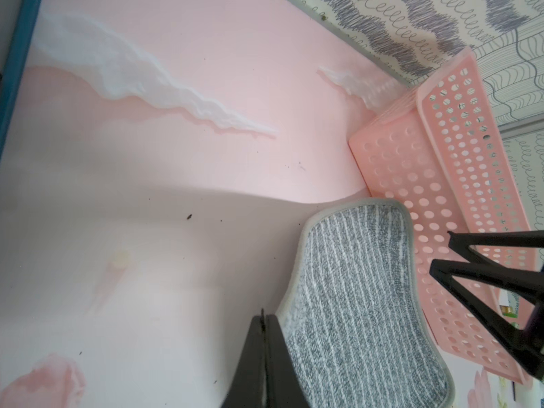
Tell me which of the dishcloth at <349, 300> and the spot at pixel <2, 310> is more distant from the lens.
The farther one is the dishcloth at <349, 300>.
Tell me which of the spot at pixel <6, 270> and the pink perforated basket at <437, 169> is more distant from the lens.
The farther one is the pink perforated basket at <437, 169>.
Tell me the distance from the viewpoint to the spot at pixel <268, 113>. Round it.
Close to 21 cm.
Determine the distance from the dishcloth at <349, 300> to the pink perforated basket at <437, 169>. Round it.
I'd say 14 cm.
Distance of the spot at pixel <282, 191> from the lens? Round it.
Approximately 21 cm.
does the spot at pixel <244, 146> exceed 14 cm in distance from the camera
yes
